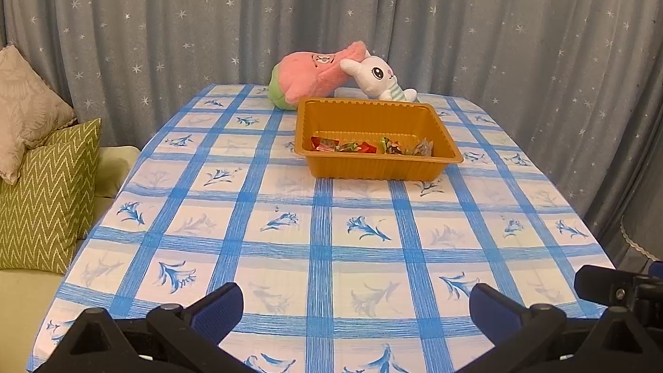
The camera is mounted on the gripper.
Query: In the image, going from the white bunny plush near (x=375, y=76) to the blue-checked cloth near (x=356, y=277), is the direction up or down?
Result: down
Query: For the pink plush near (x=302, y=73) to reach the location of the white bunny plush near (x=375, y=76), what distances along the camera's left/right, up/down and forward/back are needed? Round it.
Result: right by 16 cm, down by 1 cm, back by 0 cm
Query: To head to the orange tray near (x=346, y=120), should the blue-checked cloth near (x=356, y=277) move down or up in the image?
Result: up
Query: In terms of distance from the camera, is the blue-checked cloth near (x=356, y=277) closer or farther than the white bunny plush near (x=375, y=76)?
Result: closer
